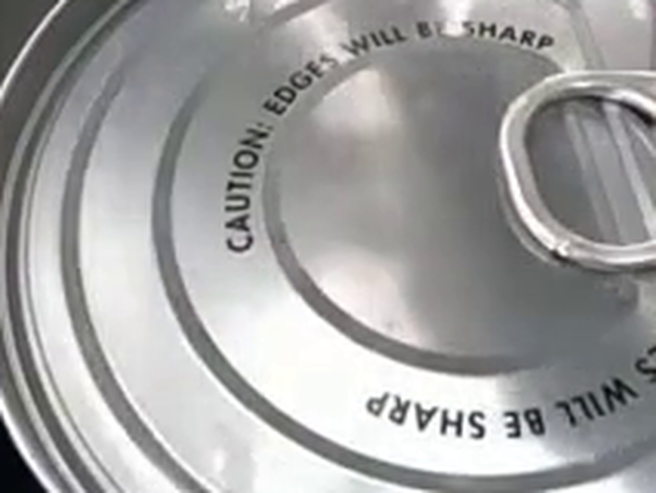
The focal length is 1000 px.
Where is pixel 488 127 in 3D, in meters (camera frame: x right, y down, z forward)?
(0.014, -0.010, 0.086)

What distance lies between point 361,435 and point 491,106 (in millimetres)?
31

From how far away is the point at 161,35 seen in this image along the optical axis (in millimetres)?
92

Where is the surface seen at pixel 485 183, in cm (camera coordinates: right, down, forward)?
(1.3, -0.5, 8.4)

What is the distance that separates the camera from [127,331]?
81mm

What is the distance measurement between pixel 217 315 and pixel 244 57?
0.03 m

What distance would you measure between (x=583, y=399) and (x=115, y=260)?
39mm

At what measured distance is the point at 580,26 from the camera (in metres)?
0.09

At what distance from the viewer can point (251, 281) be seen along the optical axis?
8.2cm

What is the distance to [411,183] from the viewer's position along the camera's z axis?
8.4cm

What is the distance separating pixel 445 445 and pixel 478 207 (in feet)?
0.06

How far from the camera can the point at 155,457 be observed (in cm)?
7.7

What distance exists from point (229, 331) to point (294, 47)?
0.03 metres

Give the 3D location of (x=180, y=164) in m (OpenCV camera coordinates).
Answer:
(-0.013, -0.007, 0.087)

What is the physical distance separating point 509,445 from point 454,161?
0.079 feet

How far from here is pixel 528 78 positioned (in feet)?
0.29

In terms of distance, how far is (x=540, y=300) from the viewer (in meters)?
0.08

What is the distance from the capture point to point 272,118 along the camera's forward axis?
0.09 m
